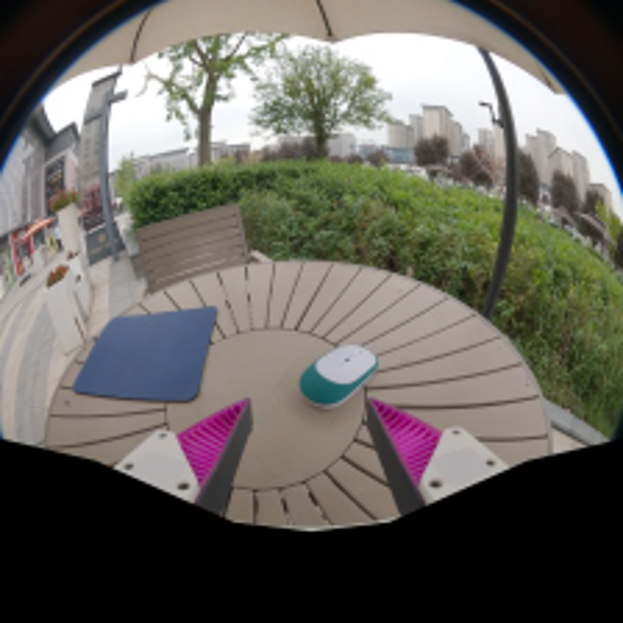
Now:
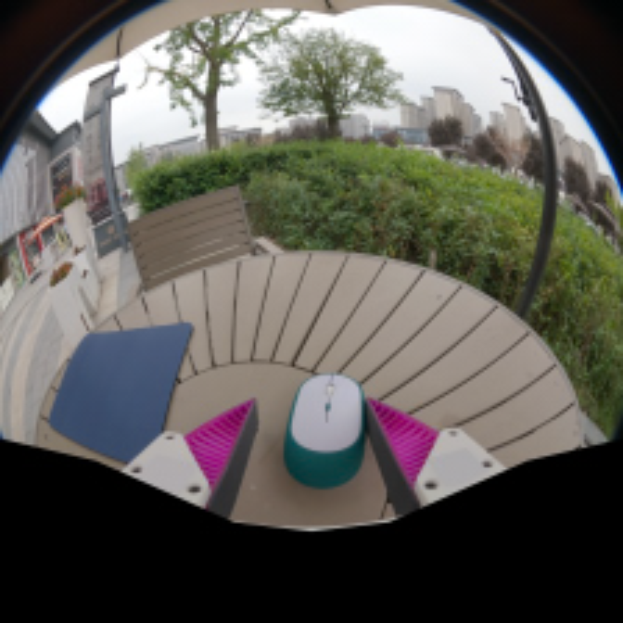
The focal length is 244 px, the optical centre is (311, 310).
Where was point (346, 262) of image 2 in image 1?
[331, 268]
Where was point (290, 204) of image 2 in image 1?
[278, 222]
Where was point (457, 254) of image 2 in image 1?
[432, 269]
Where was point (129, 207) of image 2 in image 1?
[120, 216]
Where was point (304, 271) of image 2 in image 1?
[299, 273]
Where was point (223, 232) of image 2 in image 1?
[223, 244]
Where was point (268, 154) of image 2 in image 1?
[257, 172]
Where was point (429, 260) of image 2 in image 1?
[406, 274]
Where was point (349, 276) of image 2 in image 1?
[333, 278]
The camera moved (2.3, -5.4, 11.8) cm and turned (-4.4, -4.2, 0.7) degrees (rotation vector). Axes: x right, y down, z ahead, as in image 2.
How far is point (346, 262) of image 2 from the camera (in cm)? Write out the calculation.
Match in image 1: (331, 268)
Lens distortion: small
Corrected for the turn = (331, 268) rotated by (4.4, 4.2, -0.7) degrees = (349, 248)
Shift in y = 248 - 262 = -14 px
Pixels from centre = 248 - 310 = -62 px
Depth = (focal length * move down - pixels from centre * move ahead) / shift = (244 * (-5.4) - (-62) * 11.8) / (-14) = (-1317.6 - (-731.6)) / (-14) = -586 / (-14) = 41.9 cm
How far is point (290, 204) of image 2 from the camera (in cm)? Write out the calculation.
Match in image 1: (278, 222)
Lens distortion: too large to triangulate
Depth by eye: about 211.9 cm
